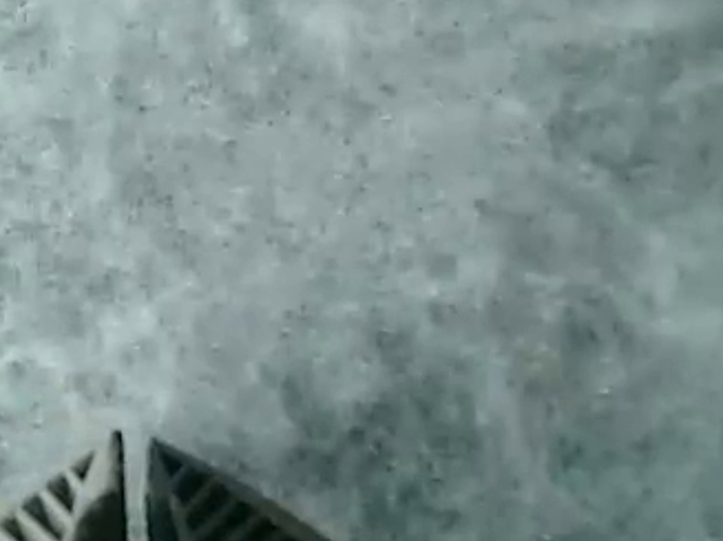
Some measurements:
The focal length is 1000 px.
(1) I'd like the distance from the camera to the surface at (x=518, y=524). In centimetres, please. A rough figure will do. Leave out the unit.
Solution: 14
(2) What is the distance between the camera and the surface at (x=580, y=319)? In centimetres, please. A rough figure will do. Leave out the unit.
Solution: 15
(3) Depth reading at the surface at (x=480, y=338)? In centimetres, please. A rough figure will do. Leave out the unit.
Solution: 15
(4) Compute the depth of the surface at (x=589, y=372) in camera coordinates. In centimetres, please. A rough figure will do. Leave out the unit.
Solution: 15
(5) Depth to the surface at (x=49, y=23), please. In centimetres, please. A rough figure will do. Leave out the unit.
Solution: 16
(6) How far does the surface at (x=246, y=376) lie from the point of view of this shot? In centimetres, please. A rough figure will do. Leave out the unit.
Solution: 15
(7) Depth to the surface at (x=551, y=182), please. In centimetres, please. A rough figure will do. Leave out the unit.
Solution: 15
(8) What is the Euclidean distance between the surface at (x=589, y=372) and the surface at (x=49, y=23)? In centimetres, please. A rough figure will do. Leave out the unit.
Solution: 10
